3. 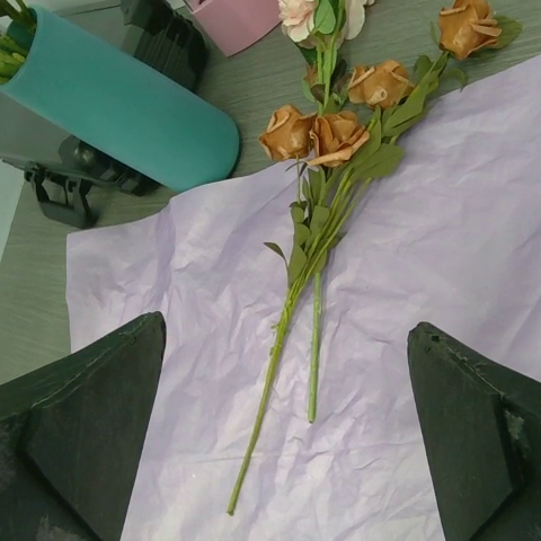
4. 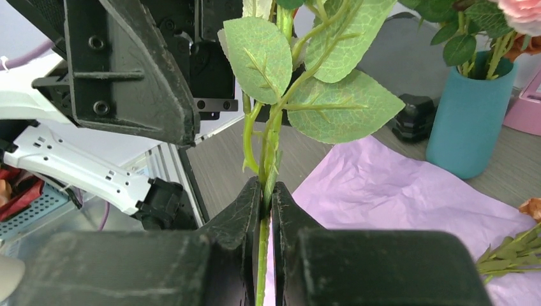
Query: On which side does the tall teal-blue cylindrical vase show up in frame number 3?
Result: Left.
